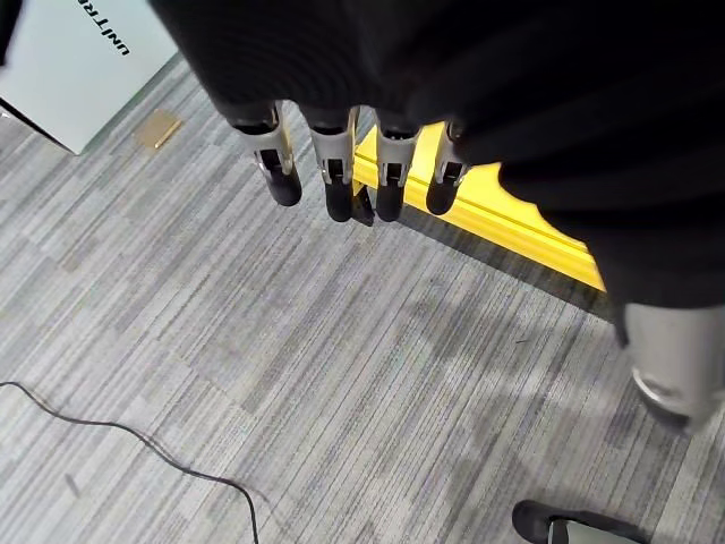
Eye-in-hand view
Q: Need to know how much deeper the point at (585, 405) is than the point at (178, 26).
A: It's 53 cm deeper.
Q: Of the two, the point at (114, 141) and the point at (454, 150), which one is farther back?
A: The point at (114, 141) is the more distant one.
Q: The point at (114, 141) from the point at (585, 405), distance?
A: It comes to 129 cm.
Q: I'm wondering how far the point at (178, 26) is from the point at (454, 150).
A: Best guess: 5 cm.
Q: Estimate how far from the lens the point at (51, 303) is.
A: The depth is 84 cm.
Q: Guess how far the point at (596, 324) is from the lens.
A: It's 62 cm away.
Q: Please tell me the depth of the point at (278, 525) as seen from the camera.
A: Its depth is about 61 cm.
